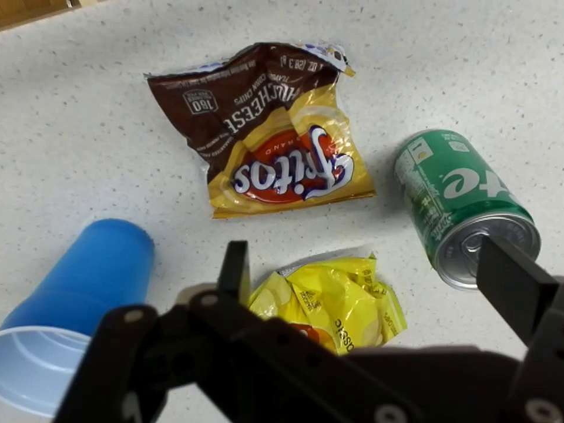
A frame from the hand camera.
Input: Find the depth of the crumpled yellow chip bag at pixel <342, 302>. Tell me briefly.
Output: Depth: 34.3cm.
Input: does the green Sprite can at pixel <453, 182> sit closer to the lens than point <178, 402> does
Output: yes
Input: how far is the green Sprite can at pixel <453, 182> from the crumpled yellow chip bag at pixel <342, 302> in real life
Answer in a sentence.
Output: I get 14.5cm.
Input: Next, the distance between point <437, 167> and point <72, 292>. Tell me briefly.
Output: Close to 23.0cm.
Input: How distant is point <333, 86> from point <195, 108>? Tell me briefly.
Output: ~8.3cm
Input: Range to point <437, 167>? Tell me briefly.
Output: Looks like 25.7cm.
Input: Distance of point <109, 99> relative to point <405, 56>? Answer in a sentence.
Output: I get 19.2cm.
Input: What depth does the camera see point <195, 108> at? Answer in a sentence.
Output: I'd estimate 25.4cm.
